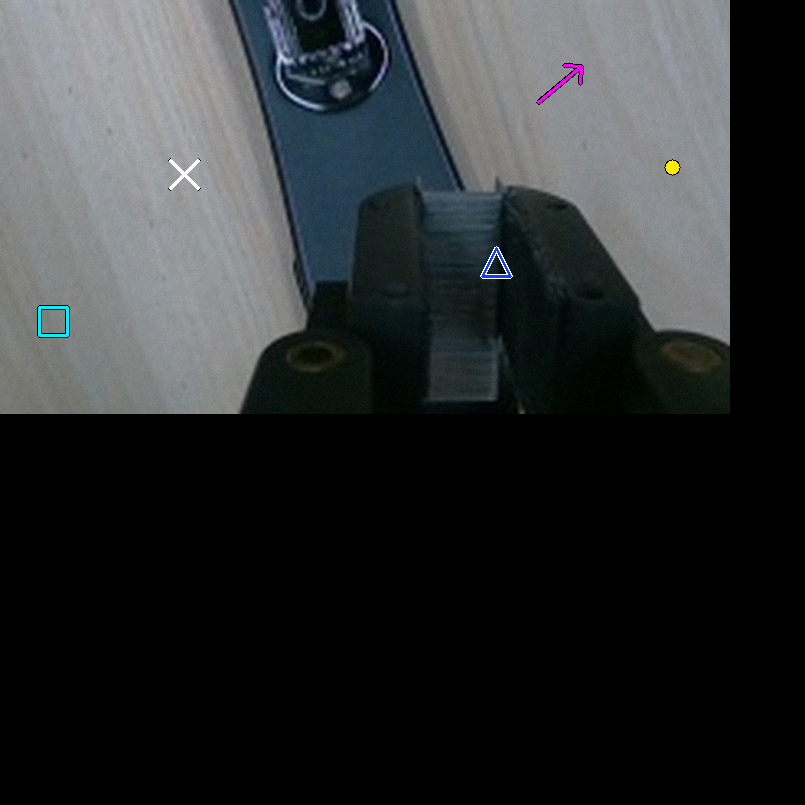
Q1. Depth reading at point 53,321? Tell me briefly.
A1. Roughly 20.0 cm from the viewpoint.

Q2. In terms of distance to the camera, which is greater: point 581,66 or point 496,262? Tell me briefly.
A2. Point 581,66 is further away.

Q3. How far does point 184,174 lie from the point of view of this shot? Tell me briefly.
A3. Roughly 19.6 cm.

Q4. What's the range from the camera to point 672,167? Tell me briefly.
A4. It's about 19.3 cm away.

